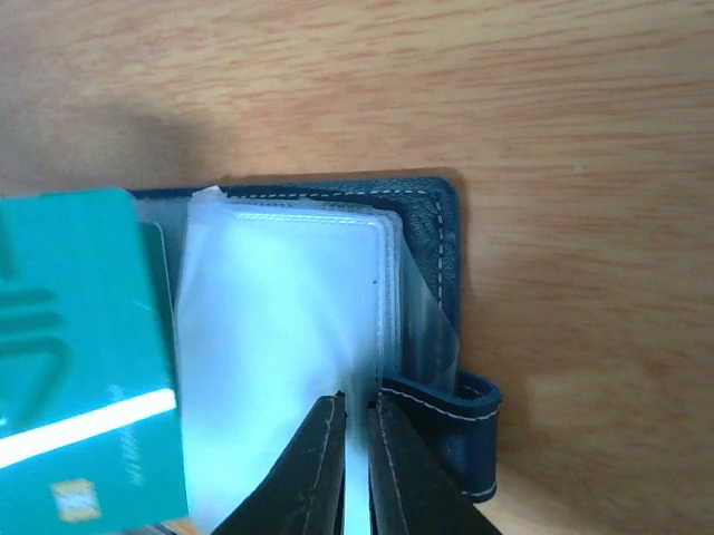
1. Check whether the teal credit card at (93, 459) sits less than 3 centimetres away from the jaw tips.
No
